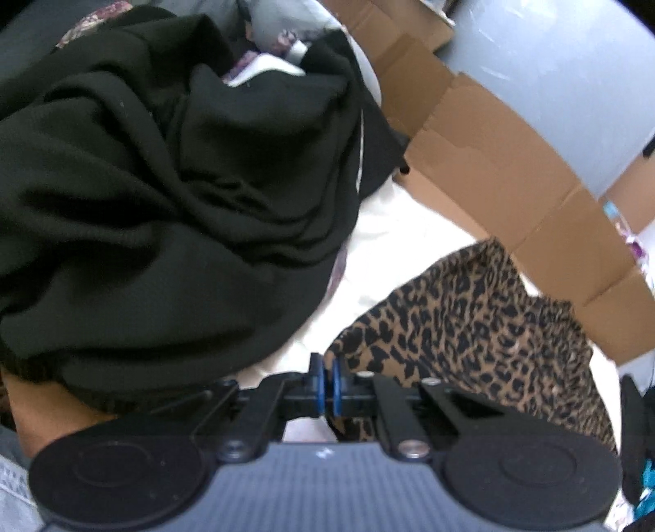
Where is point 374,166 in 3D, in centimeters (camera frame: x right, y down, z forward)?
(5.3, -12.0, 28.5)

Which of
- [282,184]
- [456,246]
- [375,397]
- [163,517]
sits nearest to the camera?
[163,517]

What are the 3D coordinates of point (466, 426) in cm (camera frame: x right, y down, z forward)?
(3.6, 3.4, 6.4)

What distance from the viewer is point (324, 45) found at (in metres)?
0.214

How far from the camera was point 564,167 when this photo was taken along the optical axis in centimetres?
35.3

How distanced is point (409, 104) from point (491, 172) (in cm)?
18.6

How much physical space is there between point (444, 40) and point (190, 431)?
0.639 m

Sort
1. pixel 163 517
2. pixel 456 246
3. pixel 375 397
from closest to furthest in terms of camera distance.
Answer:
pixel 163 517 → pixel 375 397 → pixel 456 246

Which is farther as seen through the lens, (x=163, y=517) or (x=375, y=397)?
(x=375, y=397)

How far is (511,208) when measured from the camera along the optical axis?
1.491 feet

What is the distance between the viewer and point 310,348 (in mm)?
212

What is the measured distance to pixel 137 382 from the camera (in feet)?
0.380

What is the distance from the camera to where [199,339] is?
13.4 cm

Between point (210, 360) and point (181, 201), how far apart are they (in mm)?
81

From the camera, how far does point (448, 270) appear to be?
0.294 m

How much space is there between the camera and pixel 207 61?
175mm

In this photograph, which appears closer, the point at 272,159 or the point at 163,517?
the point at 163,517

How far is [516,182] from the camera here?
1.392ft

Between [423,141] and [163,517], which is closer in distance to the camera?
[163,517]

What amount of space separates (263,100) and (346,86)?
88 millimetres

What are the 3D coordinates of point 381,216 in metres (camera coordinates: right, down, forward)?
(0.062, -0.073, 0.305)

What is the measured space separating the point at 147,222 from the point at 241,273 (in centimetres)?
5.7

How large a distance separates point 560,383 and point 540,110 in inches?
19.02
